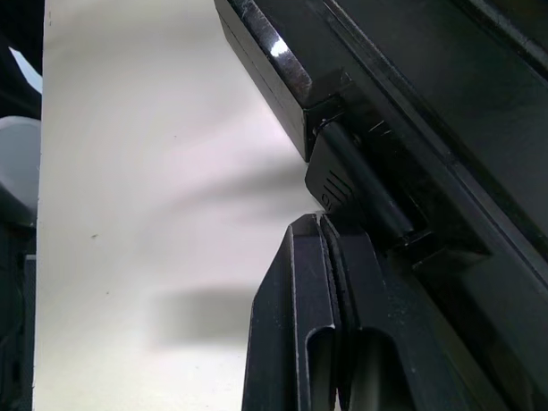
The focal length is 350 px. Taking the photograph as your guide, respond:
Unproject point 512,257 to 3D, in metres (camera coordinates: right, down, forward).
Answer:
(0.044, 0.010, 0.065)

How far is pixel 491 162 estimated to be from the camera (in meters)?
0.074

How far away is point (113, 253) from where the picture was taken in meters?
0.111

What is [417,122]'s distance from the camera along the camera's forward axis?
7.9cm

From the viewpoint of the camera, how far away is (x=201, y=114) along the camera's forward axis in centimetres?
12.5

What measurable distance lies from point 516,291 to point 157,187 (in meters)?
0.100

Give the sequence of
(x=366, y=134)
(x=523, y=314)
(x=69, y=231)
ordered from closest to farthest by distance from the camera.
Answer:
1. (x=523, y=314)
2. (x=366, y=134)
3. (x=69, y=231)

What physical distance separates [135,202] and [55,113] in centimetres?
5.5

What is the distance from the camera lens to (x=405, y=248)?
2.89 inches

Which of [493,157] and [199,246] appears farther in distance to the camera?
[199,246]

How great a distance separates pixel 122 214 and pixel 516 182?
0.107 m

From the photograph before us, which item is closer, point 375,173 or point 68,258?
point 375,173

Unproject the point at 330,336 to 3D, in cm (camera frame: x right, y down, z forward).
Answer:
(0.9, 2.2, 5.9)

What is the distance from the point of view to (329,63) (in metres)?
0.090

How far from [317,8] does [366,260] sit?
0.237 ft

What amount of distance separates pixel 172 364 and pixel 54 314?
39mm

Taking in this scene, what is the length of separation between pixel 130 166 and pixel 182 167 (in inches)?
0.73

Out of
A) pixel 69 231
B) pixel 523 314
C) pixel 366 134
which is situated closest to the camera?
pixel 523 314

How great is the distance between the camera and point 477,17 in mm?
92

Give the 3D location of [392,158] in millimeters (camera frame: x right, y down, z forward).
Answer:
(26, -10, 79)

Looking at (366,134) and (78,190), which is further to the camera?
(78,190)

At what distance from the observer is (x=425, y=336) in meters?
0.057

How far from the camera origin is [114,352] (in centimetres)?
10.0
